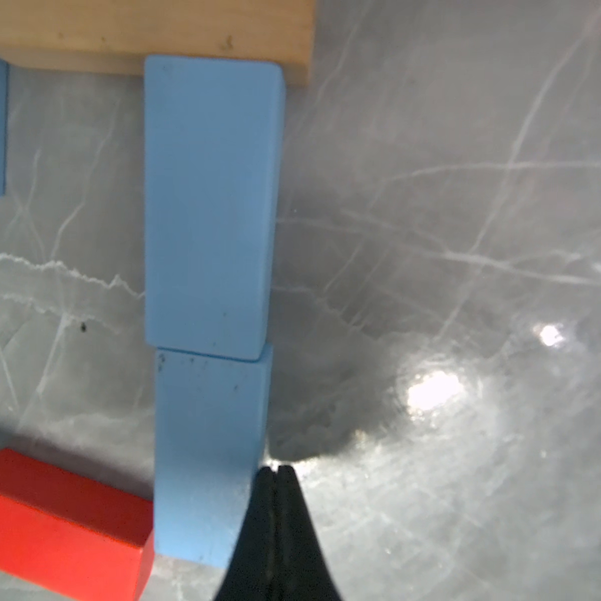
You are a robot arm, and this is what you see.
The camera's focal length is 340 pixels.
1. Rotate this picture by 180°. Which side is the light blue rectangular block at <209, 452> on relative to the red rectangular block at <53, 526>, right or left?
Left.
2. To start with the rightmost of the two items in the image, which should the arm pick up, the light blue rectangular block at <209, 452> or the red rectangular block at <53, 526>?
The light blue rectangular block.
